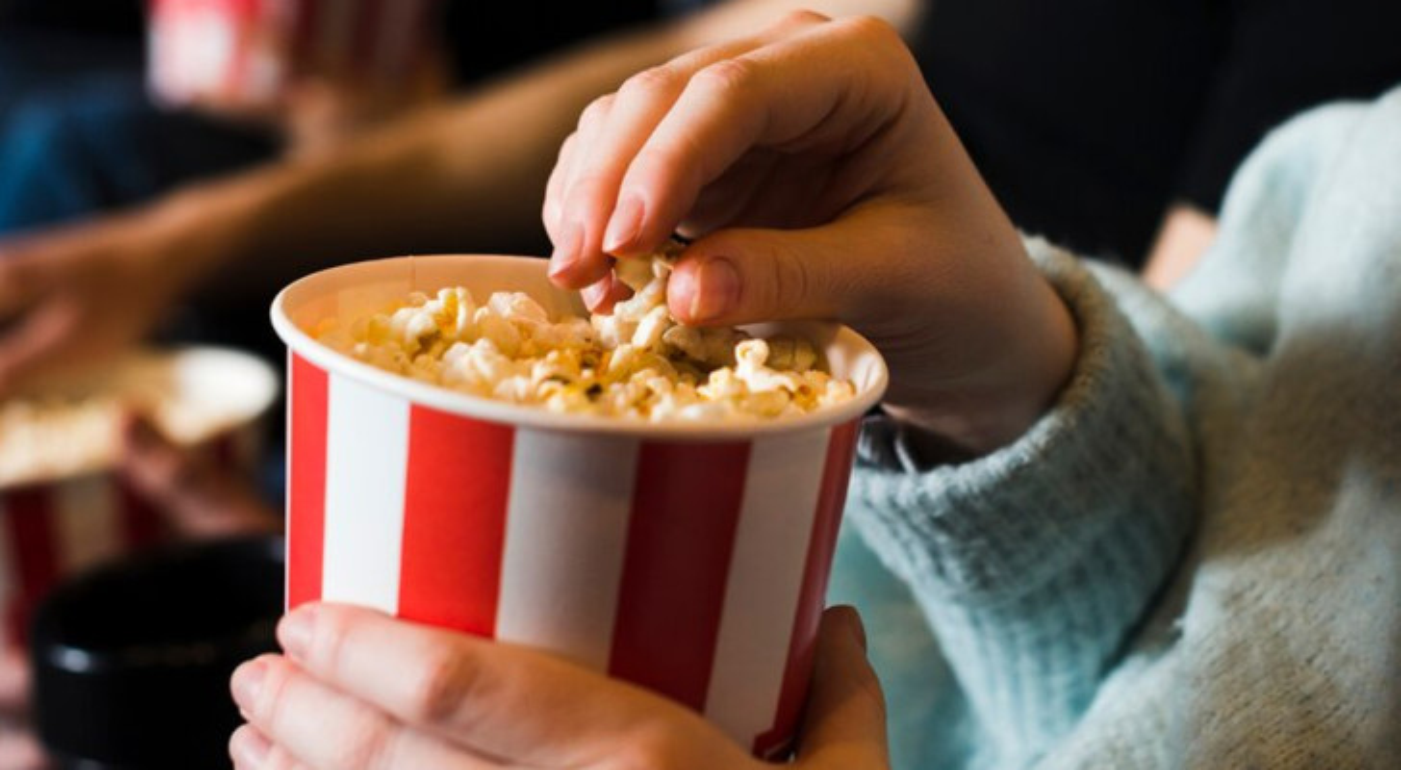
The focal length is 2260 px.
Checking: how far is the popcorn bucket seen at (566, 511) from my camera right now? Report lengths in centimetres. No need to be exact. 52 centimetres
